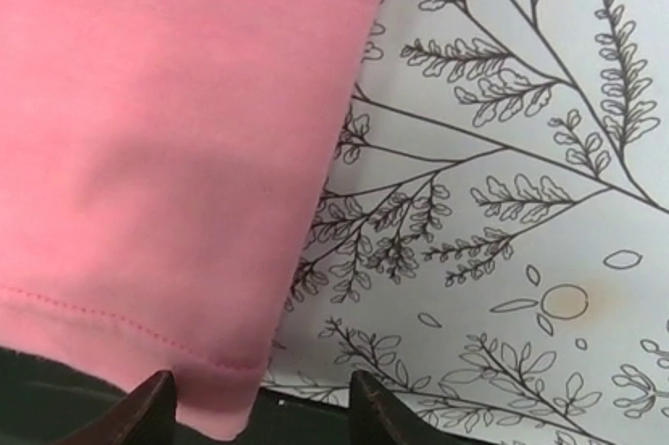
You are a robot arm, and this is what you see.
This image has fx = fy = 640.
Operator: By how much, and which way, is the pink cloth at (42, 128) off to the side of the gripper? Use inches. A rough figure will do. Just the number. Count right as positive.
Robot: -2
Operator: How far in front of the tool tip does the pink cloth sit along the approach axis, ignoring sideways offset? Use inches. A rough figure will do. Just the number.
Robot: 1
